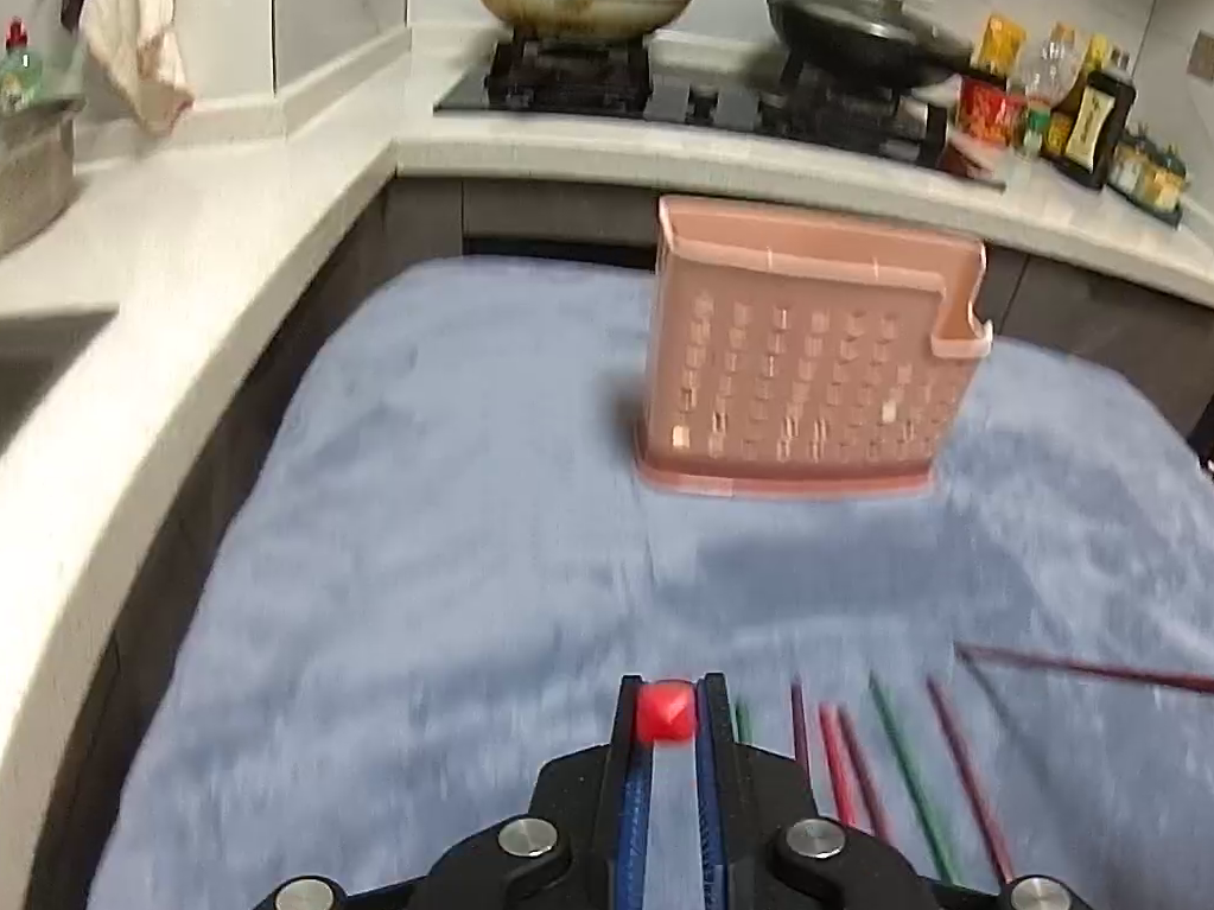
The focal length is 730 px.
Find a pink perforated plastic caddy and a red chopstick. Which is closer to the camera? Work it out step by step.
Pink perforated plastic caddy: at (819, 348), depth ≈ 35.1 cm
Red chopstick: at (944, 707), depth ≈ 31.8 cm
Comparison: 31.8 < 35.1
Closer: red chopstick
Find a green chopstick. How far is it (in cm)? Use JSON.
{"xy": [923, 809], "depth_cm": 27.9}
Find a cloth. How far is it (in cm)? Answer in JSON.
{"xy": [449, 562], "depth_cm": 34.8}
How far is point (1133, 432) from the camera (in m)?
0.530
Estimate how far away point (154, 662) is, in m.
0.308
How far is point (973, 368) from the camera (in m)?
0.382
